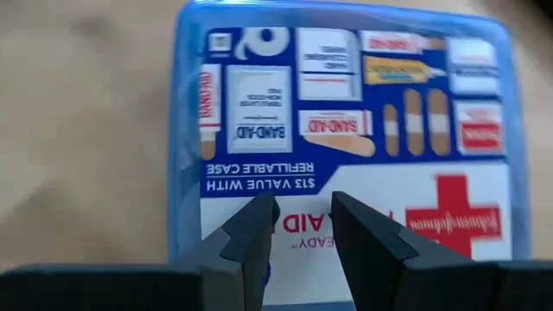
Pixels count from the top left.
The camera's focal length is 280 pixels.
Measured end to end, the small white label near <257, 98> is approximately 3 centimeters.
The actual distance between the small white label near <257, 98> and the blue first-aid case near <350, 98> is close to 4 centimeters.
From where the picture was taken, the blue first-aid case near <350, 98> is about 11 centimeters away.
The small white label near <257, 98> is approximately 2 centimeters in width.
